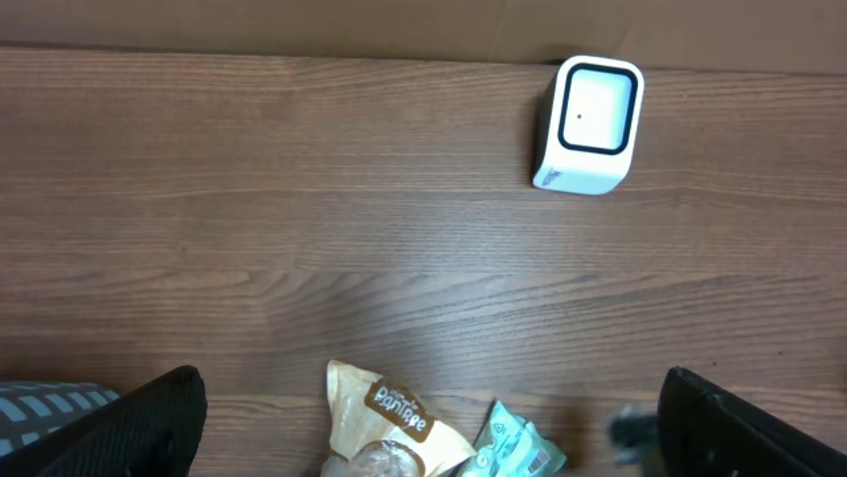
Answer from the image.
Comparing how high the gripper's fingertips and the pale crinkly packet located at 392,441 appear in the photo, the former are higher.
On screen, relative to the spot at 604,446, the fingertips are higher.
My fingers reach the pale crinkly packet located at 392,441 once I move 30 mm to the left, 256 mm down and 193 mm forward.
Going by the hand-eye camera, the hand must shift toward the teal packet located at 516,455 down.
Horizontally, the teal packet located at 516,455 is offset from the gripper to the right.
